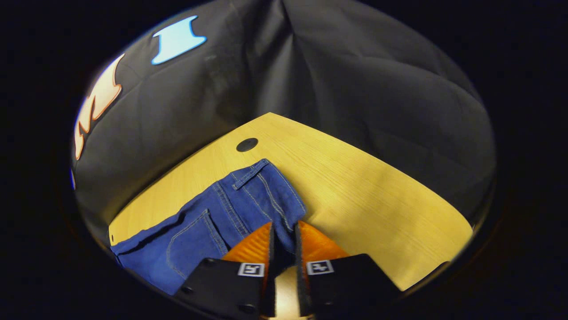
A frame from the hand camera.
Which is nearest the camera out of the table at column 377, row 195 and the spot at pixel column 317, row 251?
The spot at pixel column 317, row 251
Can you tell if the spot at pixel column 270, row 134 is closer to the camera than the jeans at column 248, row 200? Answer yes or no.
No
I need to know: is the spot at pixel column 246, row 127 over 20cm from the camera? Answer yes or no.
Yes
